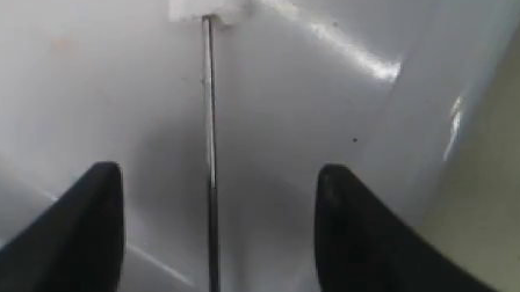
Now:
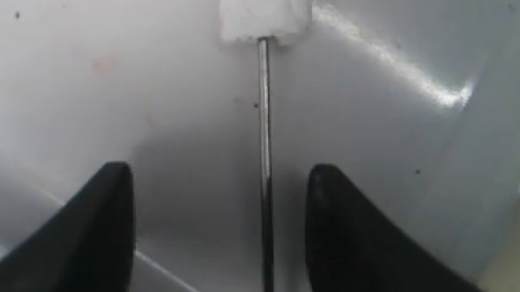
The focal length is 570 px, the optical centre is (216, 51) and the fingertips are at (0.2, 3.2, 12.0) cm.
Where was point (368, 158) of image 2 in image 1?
[310, 128]
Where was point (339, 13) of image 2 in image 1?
out of view
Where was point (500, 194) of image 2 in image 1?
[427, 159]
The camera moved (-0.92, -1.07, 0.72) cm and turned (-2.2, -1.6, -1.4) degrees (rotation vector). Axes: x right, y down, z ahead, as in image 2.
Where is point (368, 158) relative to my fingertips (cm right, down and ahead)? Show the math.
Match in image 1: (310, 128)
Lens distortion: small
Without the rotation = (310, 128) rotated by (2.2, 1.6, 1.4) degrees = (324, 109)
Shift in y = 109 - 158 = -49 px
Pixels from centre = 109 - 51 = 58 px
Depth = (focal length · move down - pixels from centre · move ahead) / shift = (570 · (-1.07) - 58 · 0.72) / (-49) = (-609.9 - 41.76) / (-49) = -651.66 / (-49) = 13.3 cm
Right of the camera = (x - centre x) · depth / focal length = (368 - 216) · 13.3 / 570 = 3.5 cm
Down from the camera = (y - centre y) · depth / focal length = (158 - 51) · 13.3 / 570 = 2.5 cm
From the fingertips = (right, down, depth) - fingertips = (3.5, 2.5, 13.3) - (0.2, 3.2, 12.0) = (3.3, -0.7, 1.3) cm
Is that point where the fingertips would close? no
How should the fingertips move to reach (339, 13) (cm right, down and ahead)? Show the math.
Match in image 1: out of view, so can't triangulate
Depth by eye ≈ 13.8 cm
Right of the camera = (x - centre x) · depth / focal length = (339 - 216) · 13.8 / 570 = 3.0 cm
Down from the camera = (y - centre y) · depth / focal length = (13 - 51) · 13.8 / 570 = -0.9 cm
From the fingertips = (right, down, depth) - fingertips = (3.0, -0.9, 13.8) - (0.2, 3.2, 12.0) = (2.8, -4.1, 1.8) cm
Is that point where the fingertips would close? no
